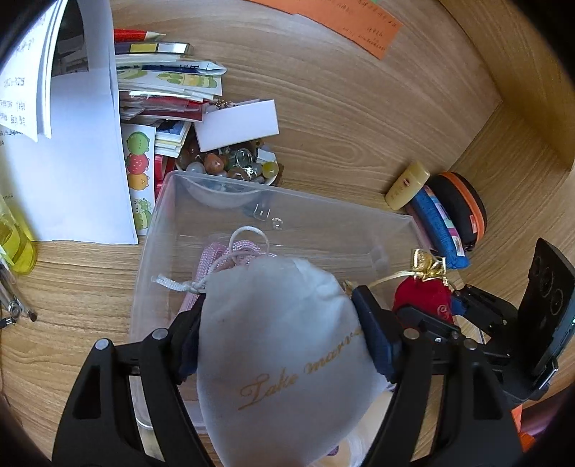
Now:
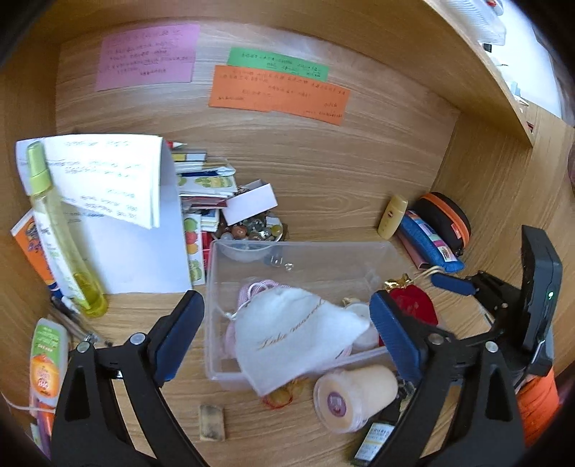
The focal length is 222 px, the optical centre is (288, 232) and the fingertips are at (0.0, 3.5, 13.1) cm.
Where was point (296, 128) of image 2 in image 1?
[325, 45]
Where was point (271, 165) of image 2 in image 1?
[279, 83]
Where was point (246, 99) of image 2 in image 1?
out of view
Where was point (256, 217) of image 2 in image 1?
[243, 146]
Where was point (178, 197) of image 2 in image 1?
[118, 88]
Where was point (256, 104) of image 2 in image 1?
[279, 2]
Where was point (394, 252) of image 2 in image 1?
[413, 230]
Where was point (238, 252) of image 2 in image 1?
[207, 193]
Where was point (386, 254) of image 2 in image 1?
[402, 231]
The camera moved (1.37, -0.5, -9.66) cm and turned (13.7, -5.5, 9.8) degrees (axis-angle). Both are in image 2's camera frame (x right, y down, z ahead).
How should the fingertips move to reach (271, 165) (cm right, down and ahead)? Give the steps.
Same point in image 1: (279, 83)
Lens distortion: too large to triangulate
Depth ≈ 33.9 cm
Right of the camera ≈ -2.7 cm
Down from the camera ≈ -10.8 cm
From the fingertips = (right, down, depth) - fingertips = (-2.7, -10.8, 33.9) - (0.0, 3.5, 13.1) = (-2.7, -14.3, 20.8) cm
Would the fingertips close on that exact spot? no
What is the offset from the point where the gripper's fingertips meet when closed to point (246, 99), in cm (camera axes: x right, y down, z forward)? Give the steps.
Same point in image 1: out of view, so can't triangulate
Depth ≈ 26.4 cm
Right of the camera ≈ -5.8 cm
Down from the camera ≈ -18.6 cm
From the fingertips = (right, down, depth) - fingertips = (-5.8, -18.6, 26.4) - (0.0, 3.5, 13.1) = (-5.8, -22.1, 13.3) cm
Would the fingertips close on that exact spot? no
